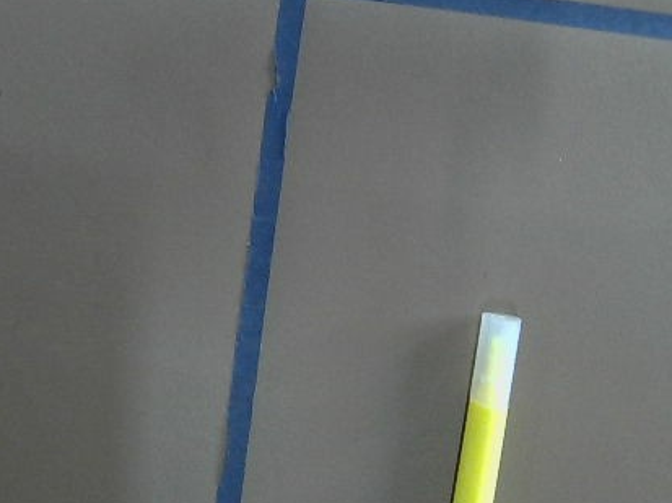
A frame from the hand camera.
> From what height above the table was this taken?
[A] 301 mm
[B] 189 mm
[A] 301 mm
